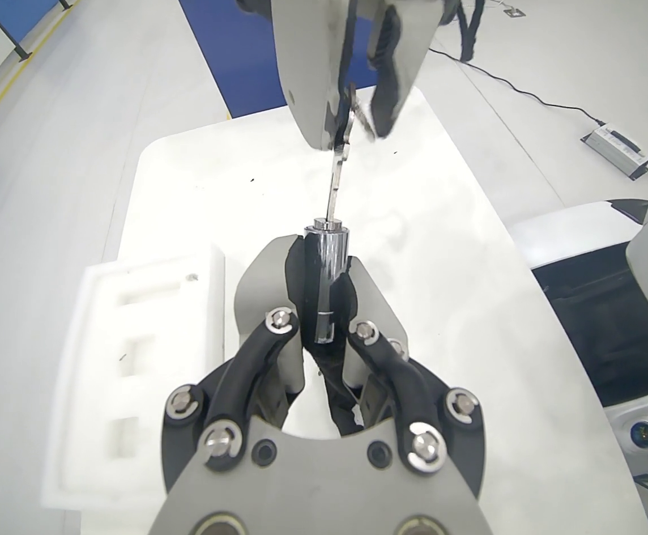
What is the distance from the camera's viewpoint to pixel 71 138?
65.34 inches

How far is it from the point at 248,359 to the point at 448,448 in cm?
5.5

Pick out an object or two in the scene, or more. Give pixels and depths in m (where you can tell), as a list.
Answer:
- white foam tray (129, 355): 0.330 m
- silver key (337, 181)
- chrome cylinder lock (325, 268): 0.107 m

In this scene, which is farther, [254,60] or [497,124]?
[497,124]

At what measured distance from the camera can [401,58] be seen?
0.251 ft

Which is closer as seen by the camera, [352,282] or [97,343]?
[352,282]

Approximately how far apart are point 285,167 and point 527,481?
528 millimetres

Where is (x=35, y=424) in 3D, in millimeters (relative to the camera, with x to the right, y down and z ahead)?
(-1083, 592, 916)

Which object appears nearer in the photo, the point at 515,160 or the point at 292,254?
the point at 292,254

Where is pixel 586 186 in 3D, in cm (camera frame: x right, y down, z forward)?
(111.0, -34.3, 107.2)

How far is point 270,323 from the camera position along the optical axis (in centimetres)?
8.2

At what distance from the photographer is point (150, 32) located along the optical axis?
2.22 m

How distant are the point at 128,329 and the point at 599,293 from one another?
92.8 centimetres

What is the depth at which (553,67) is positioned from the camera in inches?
56.02

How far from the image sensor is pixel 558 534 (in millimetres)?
226

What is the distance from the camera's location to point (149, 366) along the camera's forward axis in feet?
1.05

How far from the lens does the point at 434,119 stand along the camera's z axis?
19.17 inches

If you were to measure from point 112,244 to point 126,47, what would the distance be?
2.17 metres
